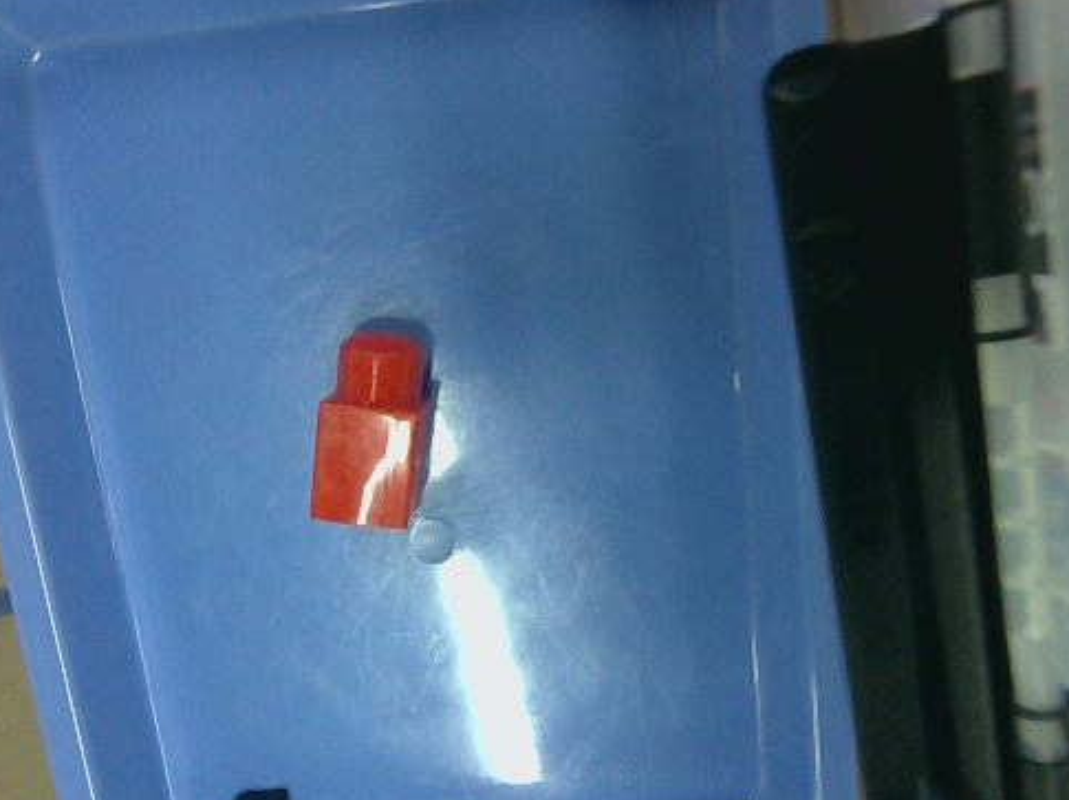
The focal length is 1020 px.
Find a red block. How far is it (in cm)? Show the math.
Position in the image: (369, 457)
Endpoints: (363, 525), (380, 334)
Apparent size = √((380 − 363)² + (525 − 334)²) = 192 px
Real size ≈ 5.9 cm
Distance = focal length × real size ÷ apparent size = 1020 × 5.9 ÷ 192 = 31.3 cm
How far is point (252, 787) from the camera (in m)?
0.375
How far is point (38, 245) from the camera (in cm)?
32.1
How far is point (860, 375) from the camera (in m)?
0.185
